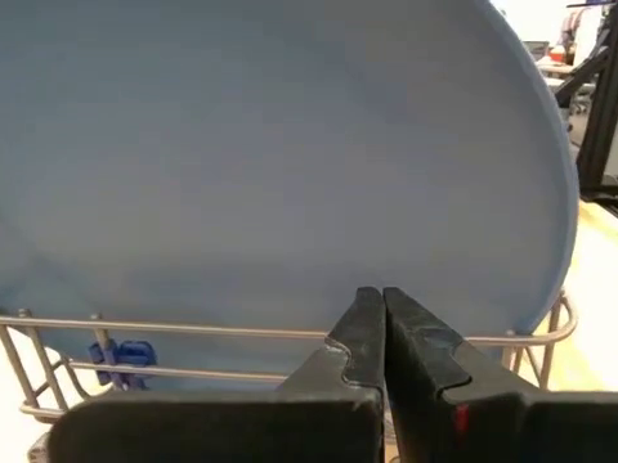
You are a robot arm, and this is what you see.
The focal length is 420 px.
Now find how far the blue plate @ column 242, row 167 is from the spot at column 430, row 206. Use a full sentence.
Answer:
The distance of the spot at column 430, row 206 from the blue plate @ column 242, row 167 is about 6.1 cm.
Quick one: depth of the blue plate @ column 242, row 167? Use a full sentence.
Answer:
The distance between the lens and the blue plate @ column 242, row 167 is 13.6 cm.
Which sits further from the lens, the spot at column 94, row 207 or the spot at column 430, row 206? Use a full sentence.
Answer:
Ranking the spot at column 430, row 206 and the spot at column 94, row 207 by depth, the farther comes out as the spot at column 94, row 207.
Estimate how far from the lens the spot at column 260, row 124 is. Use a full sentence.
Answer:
The camera is separated from the spot at column 260, row 124 by 12.6 cm.
